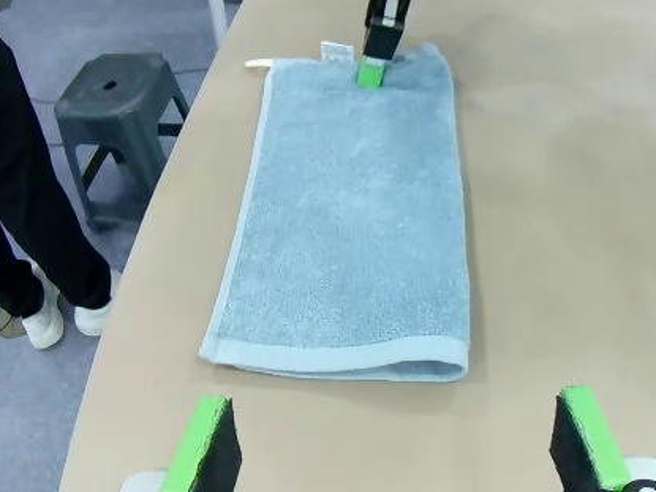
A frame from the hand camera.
[request] From this vantage point, how far off is the surface at [438, 147]? Answer in a sentence.
[reply] From the lens, the surface at [438, 147] is about 0.490 m away.
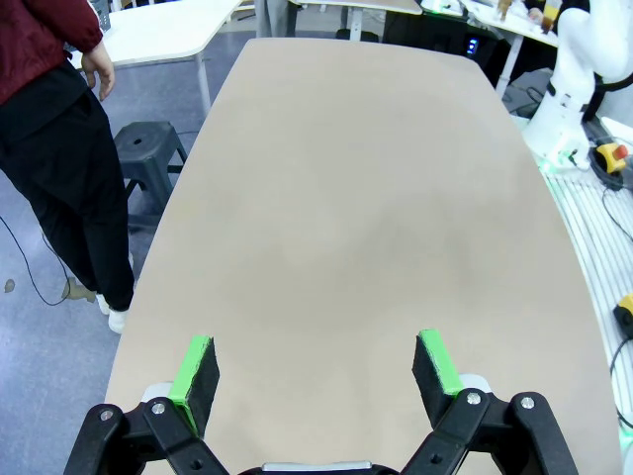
[request] From this vantage point, how far off is the surface at [46, 415]? Answer in a sentence.
[reply] From the lens, the surface at [46, 415] is about 1.001 m away.
